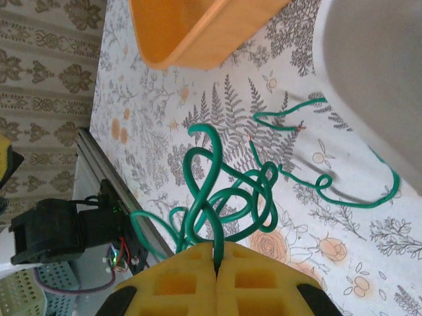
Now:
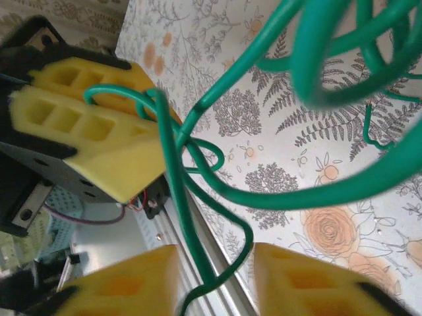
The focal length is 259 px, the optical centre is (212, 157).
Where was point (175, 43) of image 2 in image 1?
[132, 115]
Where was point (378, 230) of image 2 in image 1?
[299, 238]
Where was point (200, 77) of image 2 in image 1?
[154, 140]
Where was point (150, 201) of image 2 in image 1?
[132, 259]
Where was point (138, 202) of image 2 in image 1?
[124, 263]
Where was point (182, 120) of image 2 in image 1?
[148, 179]
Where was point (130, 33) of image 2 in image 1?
[99, 113]
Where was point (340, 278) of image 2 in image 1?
on the gripper
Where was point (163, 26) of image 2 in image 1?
[122, 104]
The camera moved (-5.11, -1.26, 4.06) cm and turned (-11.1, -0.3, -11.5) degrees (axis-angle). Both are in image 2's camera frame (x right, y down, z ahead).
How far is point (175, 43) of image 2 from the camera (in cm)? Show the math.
Same point in image 1: (132, 115)
Lens distortion: small
Corrected for the turn = (132, 115) rotated by (11.1, 0.3, 11.5) degrees = (145, 45)
Disparity in x = 145 − 175 = -30 px
Pixels from centre = 145 − 212 = -67 px
Depth = (focal length × move right − pixels from centre × move ahead) ÷ disparity = (259 × (-5.11) − (-67) × 4.06) ÷ (-30) = (-1323.49 − (-272.02)) ÷ (-30) = -1051.47 ÷ (-30) = 35.0 cm
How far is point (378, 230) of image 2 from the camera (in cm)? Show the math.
Same point in image 1: (299, 238)
Lens distortion: small
Corrected for the turn = (299, 238) rotated by (11.1, 0.3, 11.5) degrees = (284, 201)
Disparity in x = 284 − 378 = -94 px
Pixels from centre = 284 − 212 = 72 px
Depth = (focal length × move right − pixels from centre × move ahead) ÷ disparity = (259 × (-5.11) − 72 × 4.06) ÷ (-94) = (-1323.49 − 292.32) ÷ (-94) = -1615.81 ÷ (-94) = 17.2 cm
